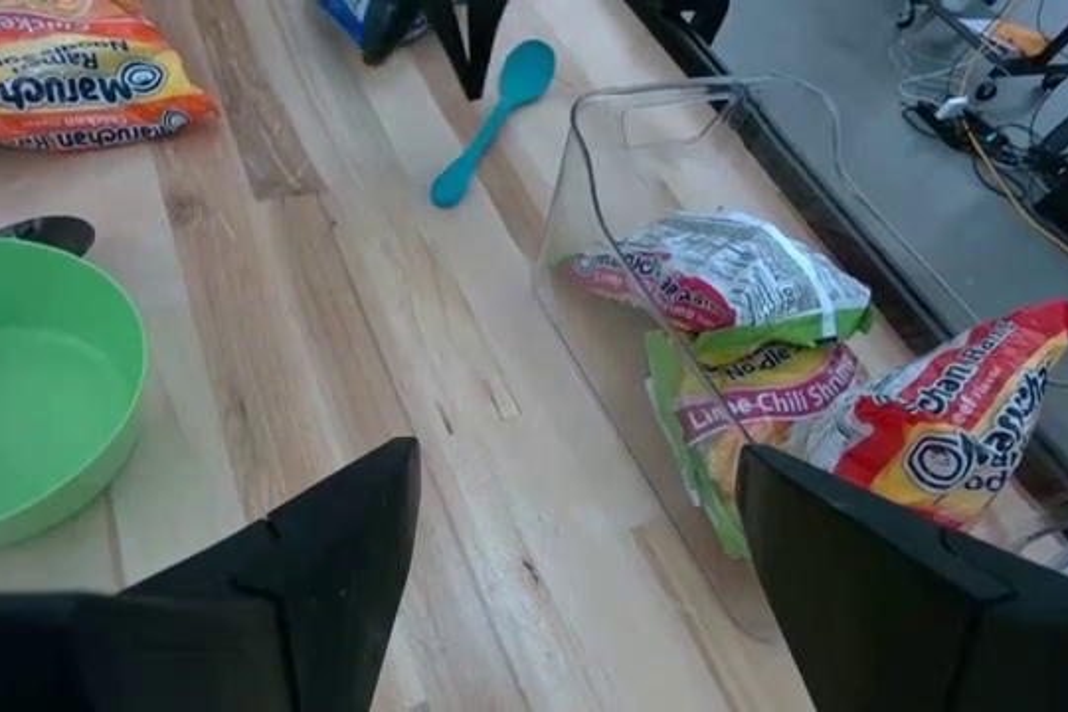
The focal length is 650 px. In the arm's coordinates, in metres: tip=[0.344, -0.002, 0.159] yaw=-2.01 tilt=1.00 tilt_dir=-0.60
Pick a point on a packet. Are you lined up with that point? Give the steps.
Packet: pixel (50, 76)
Going straight down, the gripper lands at: (442, 664)
Offset right in the image ≈ -0.218 m
Offset up in the image ≈ 0.248 m
Image right, in the arm's axes = (cos(yaw), sin(yaw)) = (cos(-2.01), sin(-2.01)) = (-0.425, -0.905)
Image up, in the arm's axes = (-sin(yaw), cos(yaw)) = (0.905, -0.425)
Move = offset right × image right + offset up × image up = -0.218 × (-0.425, -0.905) + 0.248 × (0.905, -0.425) = (0.317, 0.092) m
Goal = tip + move = (0.344, -0.002) + (0.317, 0.092) = (0.661, 0.090) m
Length of the move = √(0.317² + 0.092²) = 0.330 m
Lined up (within 0.02 m)? 0.330 ≥ 0.02, so no
